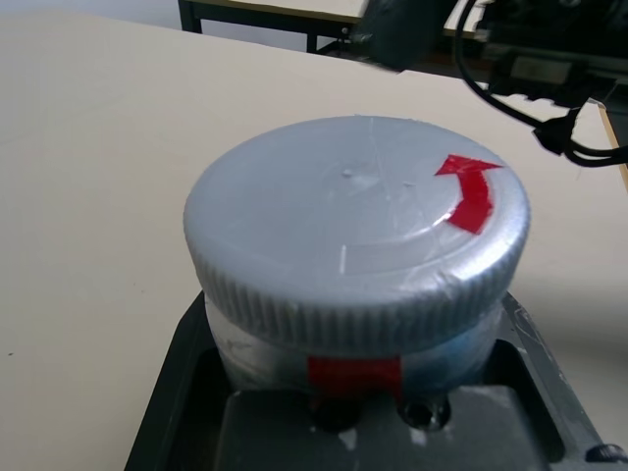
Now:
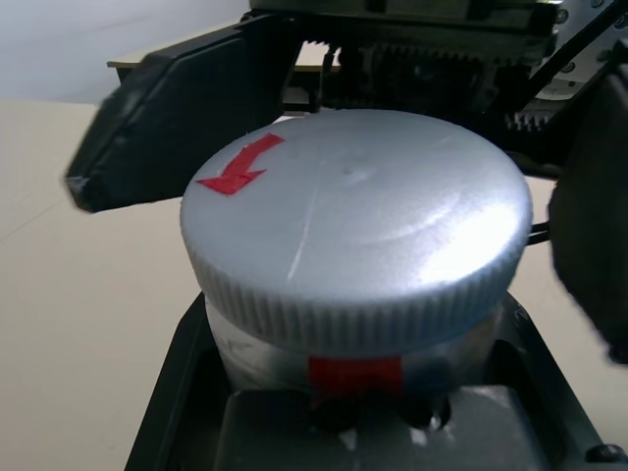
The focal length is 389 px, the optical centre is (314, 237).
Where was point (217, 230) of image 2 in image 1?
moved
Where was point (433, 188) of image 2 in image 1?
moved
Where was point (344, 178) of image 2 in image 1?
moved
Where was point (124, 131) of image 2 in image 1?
moved
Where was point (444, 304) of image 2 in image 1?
on the gripper
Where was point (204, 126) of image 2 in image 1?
out of view
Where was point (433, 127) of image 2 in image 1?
moved
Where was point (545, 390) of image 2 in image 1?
on the gripper
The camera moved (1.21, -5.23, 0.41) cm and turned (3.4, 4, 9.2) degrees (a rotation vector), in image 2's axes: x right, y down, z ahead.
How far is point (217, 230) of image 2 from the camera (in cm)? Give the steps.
Match in image 1: it moved, so can't triangulate
Depth: about 6.5 cm
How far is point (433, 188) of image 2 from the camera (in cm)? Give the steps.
Match in image 1: it moved, so can't triangulate
Depth: about 6.9 cm
